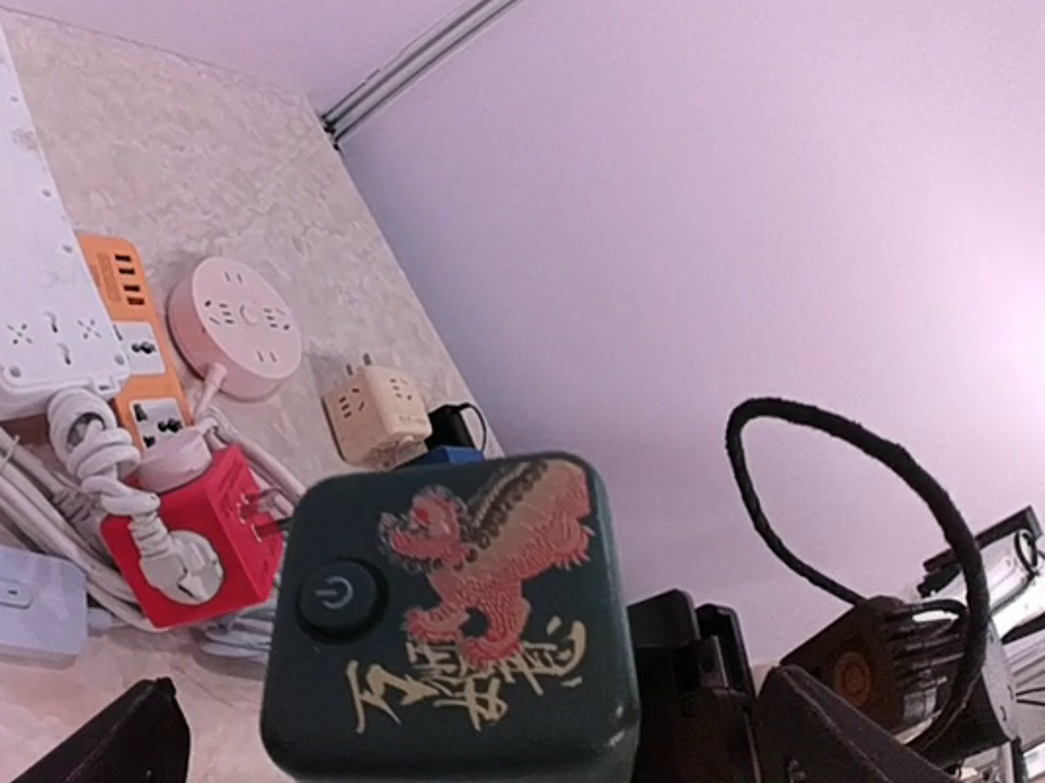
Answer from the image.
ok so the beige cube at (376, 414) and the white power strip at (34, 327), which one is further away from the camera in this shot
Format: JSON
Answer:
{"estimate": "beige cube"}
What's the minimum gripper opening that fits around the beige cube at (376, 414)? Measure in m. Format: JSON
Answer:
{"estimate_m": 0.074}
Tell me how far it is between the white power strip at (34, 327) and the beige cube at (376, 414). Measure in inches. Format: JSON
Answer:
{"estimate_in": 10.5}
